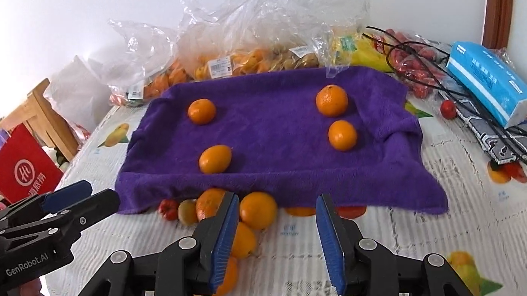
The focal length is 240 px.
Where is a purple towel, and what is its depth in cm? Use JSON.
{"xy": [267, 118], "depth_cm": 32.7}
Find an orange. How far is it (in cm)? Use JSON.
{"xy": [331, 99], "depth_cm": 28.8}
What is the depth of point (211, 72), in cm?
44.0
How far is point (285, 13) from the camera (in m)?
0.313
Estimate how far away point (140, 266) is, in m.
0.063
